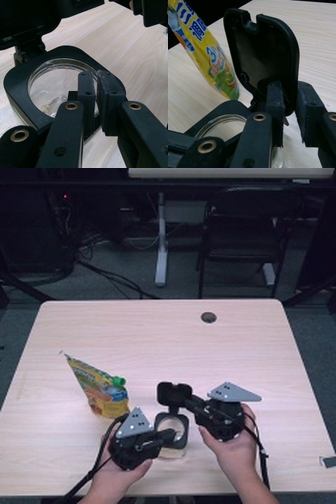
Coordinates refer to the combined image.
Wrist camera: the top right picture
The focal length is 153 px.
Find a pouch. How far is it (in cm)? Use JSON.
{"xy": [207, 49], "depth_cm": 19.9}
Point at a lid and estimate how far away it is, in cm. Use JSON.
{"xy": [267, 52], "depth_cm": 9.2}
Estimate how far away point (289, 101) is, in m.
0.097
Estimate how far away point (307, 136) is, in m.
0.078
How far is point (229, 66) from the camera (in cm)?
25.0
